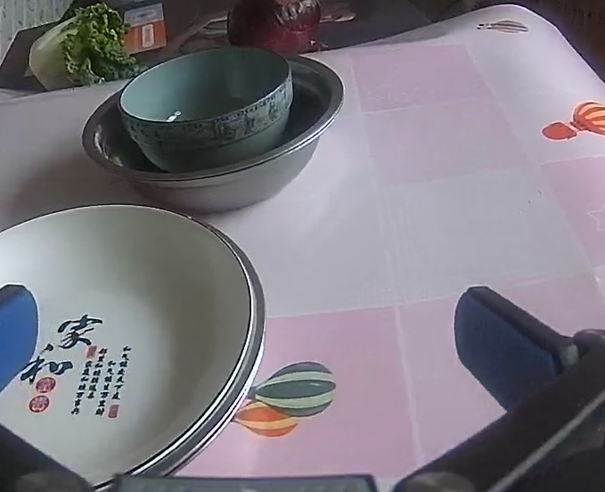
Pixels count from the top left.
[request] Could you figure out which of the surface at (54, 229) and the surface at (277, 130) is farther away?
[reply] surface at (277, 130)
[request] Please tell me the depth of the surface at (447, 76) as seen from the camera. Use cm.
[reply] 51.5
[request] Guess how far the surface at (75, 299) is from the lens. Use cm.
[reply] 33.9
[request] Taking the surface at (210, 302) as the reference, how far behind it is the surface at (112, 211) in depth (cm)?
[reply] 4.7
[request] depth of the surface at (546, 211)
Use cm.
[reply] 37.0
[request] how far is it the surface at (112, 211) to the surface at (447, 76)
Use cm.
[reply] 29.6
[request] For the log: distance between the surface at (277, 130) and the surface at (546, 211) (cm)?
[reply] 17.5
